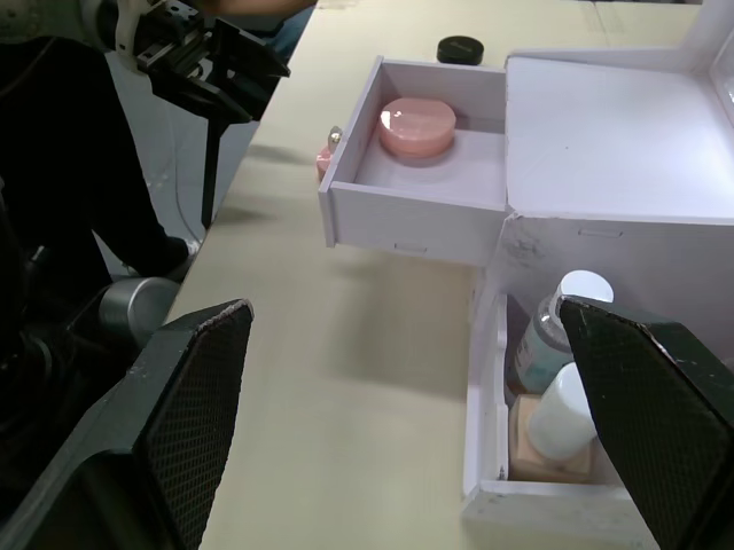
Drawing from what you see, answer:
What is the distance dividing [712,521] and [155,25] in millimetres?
413

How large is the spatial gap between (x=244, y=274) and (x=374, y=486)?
0.19m

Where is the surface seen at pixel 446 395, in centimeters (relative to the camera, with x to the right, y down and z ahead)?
(5.1, 8.2, 29.3)

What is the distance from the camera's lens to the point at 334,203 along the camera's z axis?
257 millimetres

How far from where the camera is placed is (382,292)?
1.133 ft

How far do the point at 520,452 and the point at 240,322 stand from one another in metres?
0.16

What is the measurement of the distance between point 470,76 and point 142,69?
0.827 feet

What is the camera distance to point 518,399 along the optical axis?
21.7 centimetres

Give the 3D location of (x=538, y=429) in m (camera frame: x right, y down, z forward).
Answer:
(0.072, 0.067, 0.190)

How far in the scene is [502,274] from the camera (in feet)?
0.83

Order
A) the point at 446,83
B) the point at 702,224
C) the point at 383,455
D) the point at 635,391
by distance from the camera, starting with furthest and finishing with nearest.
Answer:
the point at 446,83, the point at 383,455, the point at 702,224, the point at 635,391

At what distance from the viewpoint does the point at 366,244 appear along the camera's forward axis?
0.28 m

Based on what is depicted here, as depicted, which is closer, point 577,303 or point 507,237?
point 577,303

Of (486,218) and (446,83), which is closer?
(486,218)

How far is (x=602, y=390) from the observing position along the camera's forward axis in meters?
0.09

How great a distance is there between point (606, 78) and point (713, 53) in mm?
68

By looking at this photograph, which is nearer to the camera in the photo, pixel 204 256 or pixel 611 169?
pixel 611 169

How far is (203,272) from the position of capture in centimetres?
36.5

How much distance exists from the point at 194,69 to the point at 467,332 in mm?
309

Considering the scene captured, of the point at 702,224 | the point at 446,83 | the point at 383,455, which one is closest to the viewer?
the point at 702,224

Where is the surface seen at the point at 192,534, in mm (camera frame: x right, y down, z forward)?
(-27, 40, 68)

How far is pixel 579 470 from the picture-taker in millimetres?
190

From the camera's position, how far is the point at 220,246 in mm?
380
